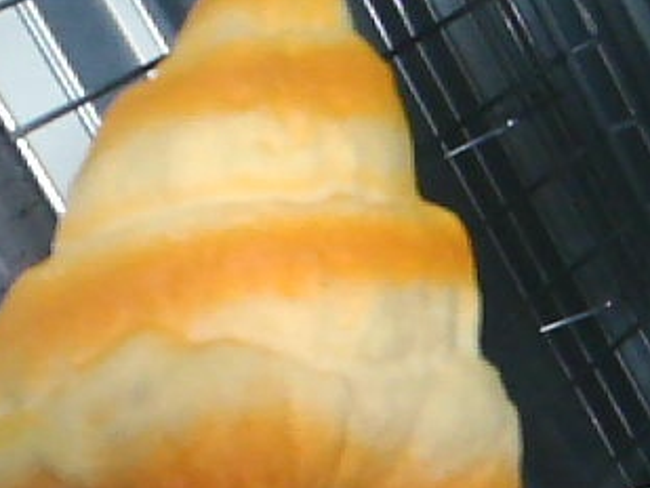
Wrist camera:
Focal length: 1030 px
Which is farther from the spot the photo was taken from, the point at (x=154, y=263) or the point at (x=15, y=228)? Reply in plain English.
The point at (x=15, y=228) is farther.
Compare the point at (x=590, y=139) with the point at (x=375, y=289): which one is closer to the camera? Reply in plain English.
The point at (x=375, y=289) is nearer.
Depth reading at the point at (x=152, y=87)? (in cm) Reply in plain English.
Around 13.4 cm.
